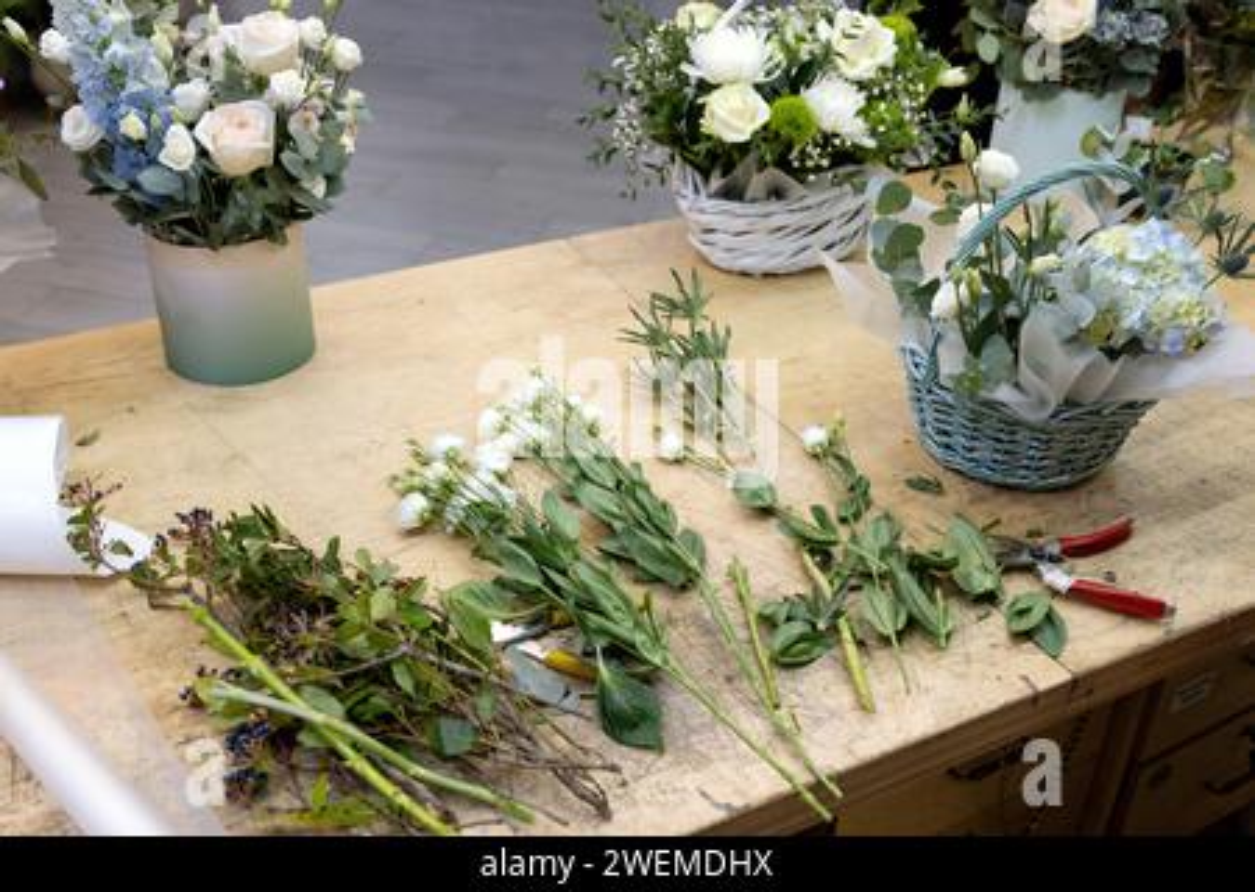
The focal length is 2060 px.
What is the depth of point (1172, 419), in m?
2.07
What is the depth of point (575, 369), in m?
2.12
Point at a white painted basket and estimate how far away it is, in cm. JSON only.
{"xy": [773, 227], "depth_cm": 225.7}
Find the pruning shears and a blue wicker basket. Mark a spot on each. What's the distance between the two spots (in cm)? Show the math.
Pruning shears: at (1072, 583), depth ≈ 180.6 cm
Blue wicker basket: at (994, 422), depth ≈ 189.7 cm
Offset across the image ≈ 15.2 cm
Depth offset = 189.7 − 180.6 = 9.1 cm
Total distance = √(offset across the image² + depth offset²) = √(15.2² + 9.1²) = 17.7 cm
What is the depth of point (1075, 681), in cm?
173.3
